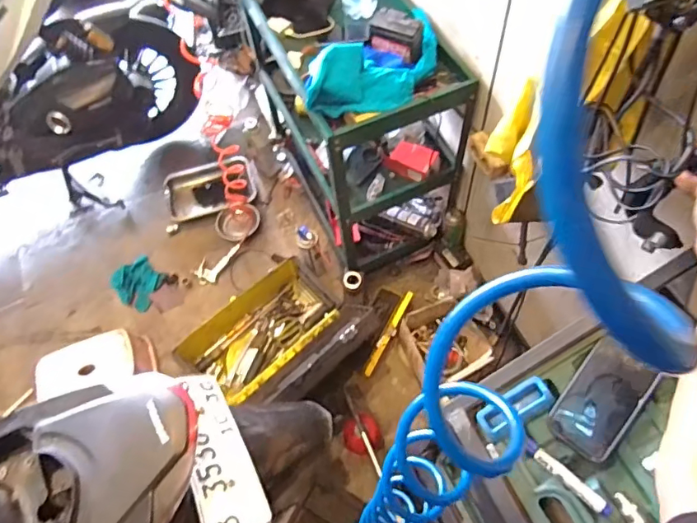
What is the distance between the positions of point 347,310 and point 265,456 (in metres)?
0.660

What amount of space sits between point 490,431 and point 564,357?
0.142 m

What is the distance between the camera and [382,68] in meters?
1.068

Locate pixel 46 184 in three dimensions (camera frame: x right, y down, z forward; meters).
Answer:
(-1.147, -0.300, 1.955)

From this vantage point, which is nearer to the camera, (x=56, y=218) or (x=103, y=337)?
(x=103, y=337)

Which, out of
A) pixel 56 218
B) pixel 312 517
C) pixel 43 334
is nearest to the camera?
pixel 312 517

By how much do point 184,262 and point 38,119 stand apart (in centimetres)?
63.7

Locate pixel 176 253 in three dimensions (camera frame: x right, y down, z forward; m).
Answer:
(-0.628, -0.034, 1.878)

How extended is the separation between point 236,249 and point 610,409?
1408mm

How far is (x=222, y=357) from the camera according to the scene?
163.3 centimetres

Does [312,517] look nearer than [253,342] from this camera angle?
Yes

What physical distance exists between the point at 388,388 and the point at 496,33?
1036 mm

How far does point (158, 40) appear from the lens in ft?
5.979

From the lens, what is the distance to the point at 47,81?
4.991ft

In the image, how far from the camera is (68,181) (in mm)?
1952

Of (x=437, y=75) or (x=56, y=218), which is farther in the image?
(x=56, y=218)

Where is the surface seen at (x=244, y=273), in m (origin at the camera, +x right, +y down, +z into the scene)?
(-0.366, 0.040, 1.803)

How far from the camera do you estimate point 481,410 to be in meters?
0.696

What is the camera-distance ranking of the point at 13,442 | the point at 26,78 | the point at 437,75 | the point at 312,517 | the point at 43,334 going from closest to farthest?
1. the point at 13,442
2. the point at 437,75
3. the point at 312,517
4. the point at 26,78
5. the point at 43,334

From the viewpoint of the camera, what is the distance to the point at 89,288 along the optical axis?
73.11 inches

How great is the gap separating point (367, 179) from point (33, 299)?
130.6cm

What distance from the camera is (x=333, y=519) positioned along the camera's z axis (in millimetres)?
1377

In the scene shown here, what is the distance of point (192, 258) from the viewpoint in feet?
6.111
